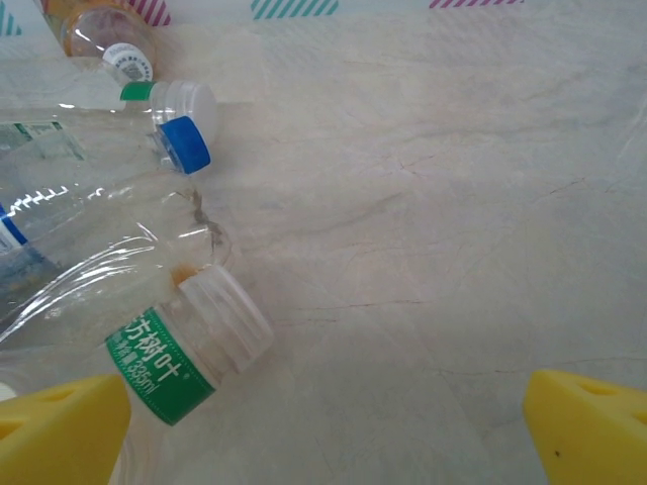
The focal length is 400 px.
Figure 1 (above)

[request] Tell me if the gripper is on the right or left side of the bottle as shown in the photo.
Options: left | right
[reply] right
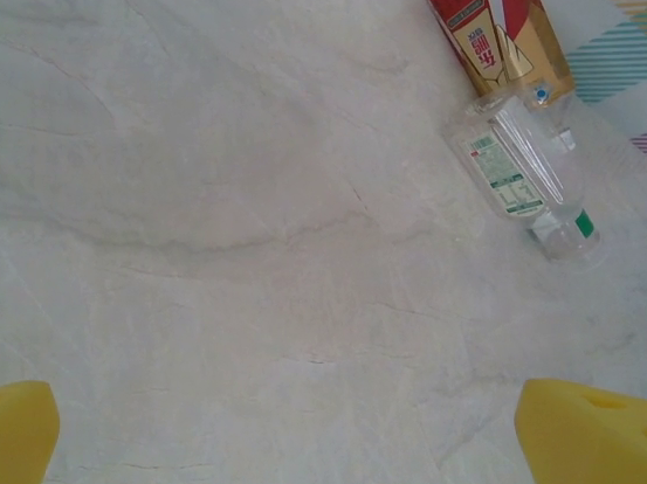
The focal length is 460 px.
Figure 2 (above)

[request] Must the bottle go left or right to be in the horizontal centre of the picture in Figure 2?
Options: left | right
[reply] left
